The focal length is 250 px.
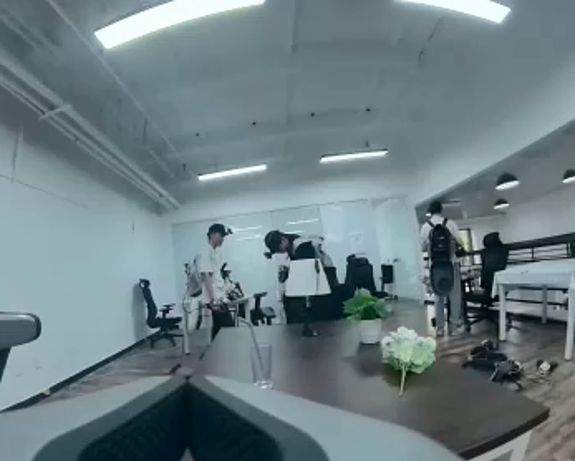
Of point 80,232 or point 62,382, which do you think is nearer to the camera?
point 62,382

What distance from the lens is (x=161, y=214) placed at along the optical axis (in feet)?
16.916

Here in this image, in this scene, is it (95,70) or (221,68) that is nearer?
(95,70)

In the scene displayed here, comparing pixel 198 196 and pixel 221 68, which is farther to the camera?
pixel 198 196

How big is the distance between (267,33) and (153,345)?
474.0cm

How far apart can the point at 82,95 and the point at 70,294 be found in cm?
267.1

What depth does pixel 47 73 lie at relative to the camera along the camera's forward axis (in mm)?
1803

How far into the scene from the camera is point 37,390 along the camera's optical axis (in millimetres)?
1205

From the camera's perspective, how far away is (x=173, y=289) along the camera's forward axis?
4.889 meters

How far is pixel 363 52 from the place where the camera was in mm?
3195

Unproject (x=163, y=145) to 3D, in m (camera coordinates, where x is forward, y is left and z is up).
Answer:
(4.161, 2.185, 1.655)

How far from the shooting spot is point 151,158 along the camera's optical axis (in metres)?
4.331

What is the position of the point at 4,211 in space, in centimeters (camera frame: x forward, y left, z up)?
(126.0, 237.2, 25.9)

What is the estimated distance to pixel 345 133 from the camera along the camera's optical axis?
199.44 inches

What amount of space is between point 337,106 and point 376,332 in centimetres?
428.9

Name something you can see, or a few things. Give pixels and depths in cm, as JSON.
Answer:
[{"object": "cup", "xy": [260, 362], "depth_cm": 62.4}]

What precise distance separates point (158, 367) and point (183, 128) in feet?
12.673

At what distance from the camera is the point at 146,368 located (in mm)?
2420
